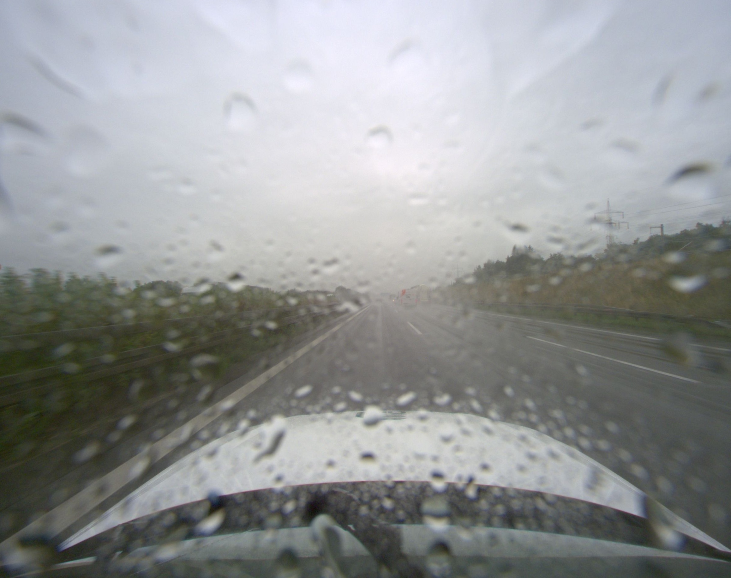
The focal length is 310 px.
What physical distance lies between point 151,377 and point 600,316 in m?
20.8

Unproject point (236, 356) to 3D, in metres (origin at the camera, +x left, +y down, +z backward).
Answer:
(3.19, 1.66, -7.66)

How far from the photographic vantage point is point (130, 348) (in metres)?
5.05

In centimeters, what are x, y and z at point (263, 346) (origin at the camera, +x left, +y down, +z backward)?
(302, 169, -916)

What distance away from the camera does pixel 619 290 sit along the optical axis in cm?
2229

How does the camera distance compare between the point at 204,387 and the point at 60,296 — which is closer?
the point at 60,296

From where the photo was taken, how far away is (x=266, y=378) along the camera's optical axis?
235 inches

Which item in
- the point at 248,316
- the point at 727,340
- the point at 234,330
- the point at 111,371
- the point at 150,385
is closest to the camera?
the point at 111,371

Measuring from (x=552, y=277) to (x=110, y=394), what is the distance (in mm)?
40516

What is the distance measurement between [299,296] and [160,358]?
415 inches

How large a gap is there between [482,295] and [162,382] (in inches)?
1436

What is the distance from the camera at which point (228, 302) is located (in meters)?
8.69

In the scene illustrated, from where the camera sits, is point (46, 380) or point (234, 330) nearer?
point (46, 380)

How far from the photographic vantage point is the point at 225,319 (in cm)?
869

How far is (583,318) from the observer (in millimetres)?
17759

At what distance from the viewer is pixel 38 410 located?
3693 millimetres

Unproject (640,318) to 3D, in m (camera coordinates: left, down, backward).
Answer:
(-13.43, 1.41, -14.49)

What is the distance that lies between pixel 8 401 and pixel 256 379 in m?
3.05

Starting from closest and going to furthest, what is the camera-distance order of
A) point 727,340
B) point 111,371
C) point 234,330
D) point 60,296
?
1. point 60,296
2. point 111,371
3. point 234,330
4. point 727,340

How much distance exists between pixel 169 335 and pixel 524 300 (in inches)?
1413

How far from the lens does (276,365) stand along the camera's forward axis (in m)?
6.94

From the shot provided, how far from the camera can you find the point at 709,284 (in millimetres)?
16502
